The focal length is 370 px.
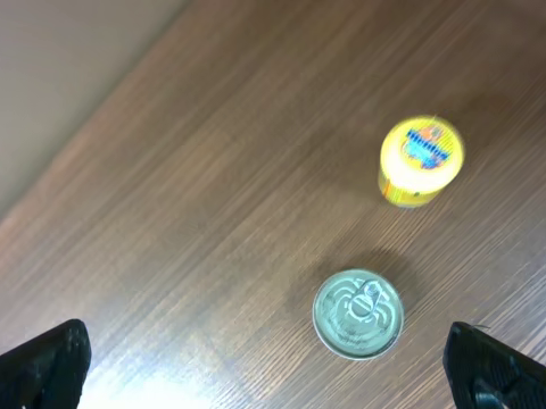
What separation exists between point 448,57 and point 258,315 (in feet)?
1.051

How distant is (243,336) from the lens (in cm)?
36.7

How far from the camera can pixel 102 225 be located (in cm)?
42.9

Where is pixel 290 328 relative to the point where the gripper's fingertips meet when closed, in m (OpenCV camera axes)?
(0.019, 0.086, 0.263)

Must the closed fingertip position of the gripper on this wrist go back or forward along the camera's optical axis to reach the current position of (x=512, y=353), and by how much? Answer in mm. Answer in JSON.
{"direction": "back", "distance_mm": 21}

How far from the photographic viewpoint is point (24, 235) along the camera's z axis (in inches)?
17.86

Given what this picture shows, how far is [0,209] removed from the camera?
47.6cm

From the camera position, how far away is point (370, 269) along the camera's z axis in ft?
1.149

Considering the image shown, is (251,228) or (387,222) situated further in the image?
(251,228)

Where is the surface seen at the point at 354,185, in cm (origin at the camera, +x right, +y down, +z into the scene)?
(8.1, -1.9, 36.8)

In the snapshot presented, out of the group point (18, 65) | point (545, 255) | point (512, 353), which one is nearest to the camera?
point (512, 353)

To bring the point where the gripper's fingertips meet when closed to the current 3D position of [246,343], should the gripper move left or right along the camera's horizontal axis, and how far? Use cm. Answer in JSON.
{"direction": "left", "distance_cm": 2.5}

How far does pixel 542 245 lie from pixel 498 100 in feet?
0.457

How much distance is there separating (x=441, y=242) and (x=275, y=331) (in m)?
0.178

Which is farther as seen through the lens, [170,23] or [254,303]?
[170,23]

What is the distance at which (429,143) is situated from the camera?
0.263 m

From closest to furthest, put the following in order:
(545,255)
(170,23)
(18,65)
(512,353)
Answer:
(512,353)
(545,255)
(18,65)
(170,23)

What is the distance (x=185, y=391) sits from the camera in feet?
1.217

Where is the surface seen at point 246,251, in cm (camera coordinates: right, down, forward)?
(-2.8, 4.9, 38.2)

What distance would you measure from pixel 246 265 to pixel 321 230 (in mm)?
85

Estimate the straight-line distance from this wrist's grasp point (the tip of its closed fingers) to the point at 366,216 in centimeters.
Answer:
28.2

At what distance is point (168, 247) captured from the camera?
0.404m

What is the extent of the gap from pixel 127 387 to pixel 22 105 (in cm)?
33.1

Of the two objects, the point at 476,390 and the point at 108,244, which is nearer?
the point at 476,390

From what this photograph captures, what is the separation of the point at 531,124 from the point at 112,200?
0.444m

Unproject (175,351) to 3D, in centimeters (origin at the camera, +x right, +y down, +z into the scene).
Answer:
(-10.1, 15.3, 38.1)

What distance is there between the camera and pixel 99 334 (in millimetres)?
405
